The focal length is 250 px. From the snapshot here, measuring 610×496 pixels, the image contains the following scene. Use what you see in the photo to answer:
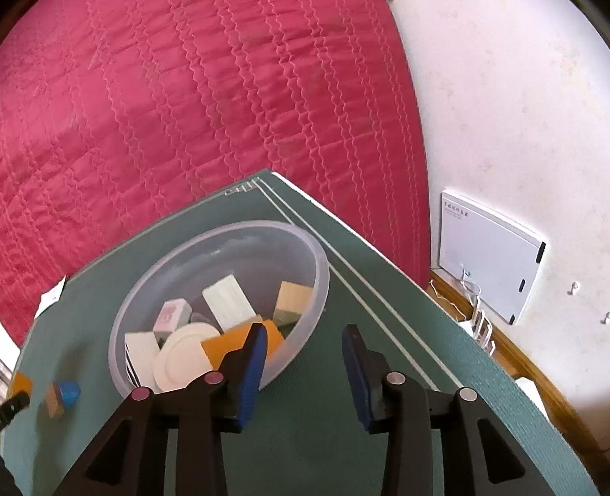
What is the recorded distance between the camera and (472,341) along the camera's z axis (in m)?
0.14

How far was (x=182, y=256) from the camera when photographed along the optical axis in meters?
0.28

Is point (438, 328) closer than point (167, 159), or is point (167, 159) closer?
point (438, 328)

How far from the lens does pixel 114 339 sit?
0.587ft

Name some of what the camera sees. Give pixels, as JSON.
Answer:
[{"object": "clear plastic bowl", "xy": [322, 267]}]

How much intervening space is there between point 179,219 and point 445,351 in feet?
1.70

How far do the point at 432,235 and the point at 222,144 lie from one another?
793mm

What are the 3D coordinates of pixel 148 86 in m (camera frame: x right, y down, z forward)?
(-0.343, -0.367, 0.390)

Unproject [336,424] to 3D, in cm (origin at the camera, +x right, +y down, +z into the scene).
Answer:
(1.9, 10.6, 12.4)

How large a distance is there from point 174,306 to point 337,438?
18.8 centimetres

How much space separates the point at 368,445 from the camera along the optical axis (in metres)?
0.11

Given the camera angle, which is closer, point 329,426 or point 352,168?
point 329,426

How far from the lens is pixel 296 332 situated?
146 millimetres

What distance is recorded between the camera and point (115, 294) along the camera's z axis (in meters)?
0.31

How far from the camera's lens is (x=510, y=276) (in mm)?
557

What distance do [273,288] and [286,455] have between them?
15.4 cm

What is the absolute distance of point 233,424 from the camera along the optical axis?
0.196ft

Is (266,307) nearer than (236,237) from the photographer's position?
Yes
